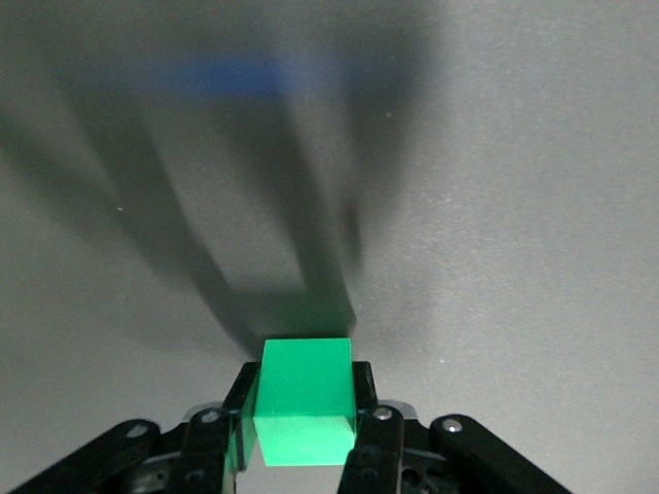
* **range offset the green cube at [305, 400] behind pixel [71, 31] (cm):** 3.7
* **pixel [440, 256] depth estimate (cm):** 13.8
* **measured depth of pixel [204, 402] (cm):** 19.0
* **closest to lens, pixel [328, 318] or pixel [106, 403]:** pixel [328, 318]
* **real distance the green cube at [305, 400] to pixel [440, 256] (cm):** 6.7
